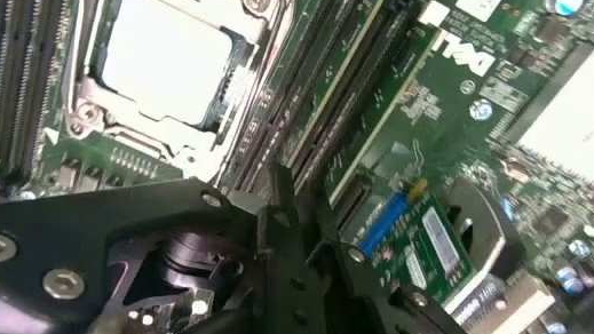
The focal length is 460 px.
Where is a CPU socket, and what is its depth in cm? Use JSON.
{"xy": [182, 34], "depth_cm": 16.8}
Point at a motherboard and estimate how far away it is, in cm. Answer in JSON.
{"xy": [451, 80], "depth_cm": 17.7}
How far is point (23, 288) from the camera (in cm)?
6.7
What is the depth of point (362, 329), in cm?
10.0
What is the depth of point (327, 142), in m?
0.190
